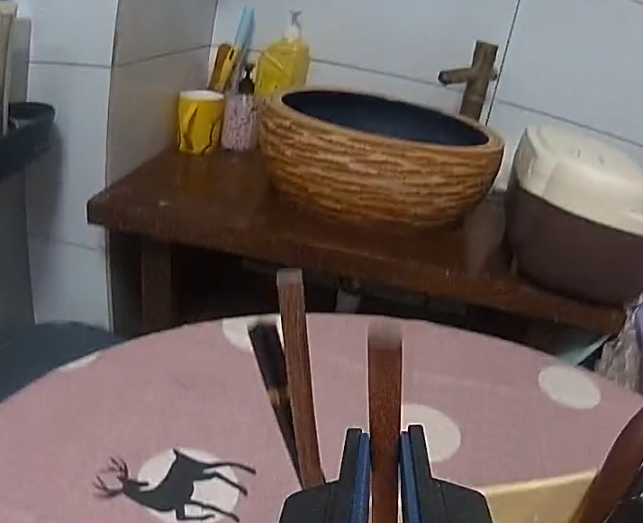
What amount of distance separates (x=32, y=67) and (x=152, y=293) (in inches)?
16.11

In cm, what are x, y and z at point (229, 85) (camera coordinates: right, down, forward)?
(-18.7, -34.8, 104.7)

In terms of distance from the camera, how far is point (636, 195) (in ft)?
1.99

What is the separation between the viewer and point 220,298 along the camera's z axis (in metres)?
0.94

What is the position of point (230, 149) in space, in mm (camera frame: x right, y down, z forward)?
(-173, -212, 1023)

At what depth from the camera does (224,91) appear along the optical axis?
40.82 inches

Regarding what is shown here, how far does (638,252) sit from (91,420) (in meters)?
0.65

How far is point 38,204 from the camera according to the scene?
2.753 feet

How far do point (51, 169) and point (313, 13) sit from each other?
57.5 centimetres

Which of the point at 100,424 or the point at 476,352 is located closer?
the point at 100,424

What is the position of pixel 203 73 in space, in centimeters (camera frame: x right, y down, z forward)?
(-24.6, -38.4, 107.3)

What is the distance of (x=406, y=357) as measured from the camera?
0.52 m

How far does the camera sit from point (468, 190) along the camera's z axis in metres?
0.76

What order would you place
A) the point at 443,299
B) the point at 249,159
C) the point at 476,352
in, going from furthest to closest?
the point at 249,159 → the point at 443,299 → the point at 476,352

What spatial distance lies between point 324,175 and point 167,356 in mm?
356

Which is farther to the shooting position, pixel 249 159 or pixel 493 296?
pixel 249 159

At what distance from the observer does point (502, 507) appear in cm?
19.4

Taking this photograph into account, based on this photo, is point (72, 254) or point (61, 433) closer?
point (61, 433)

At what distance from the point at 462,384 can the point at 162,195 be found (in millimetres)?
524

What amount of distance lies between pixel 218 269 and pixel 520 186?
527 mm

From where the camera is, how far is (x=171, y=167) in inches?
35.91

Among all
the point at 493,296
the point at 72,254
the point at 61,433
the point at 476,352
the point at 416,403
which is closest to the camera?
the point at 61,433

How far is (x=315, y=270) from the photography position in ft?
2.47
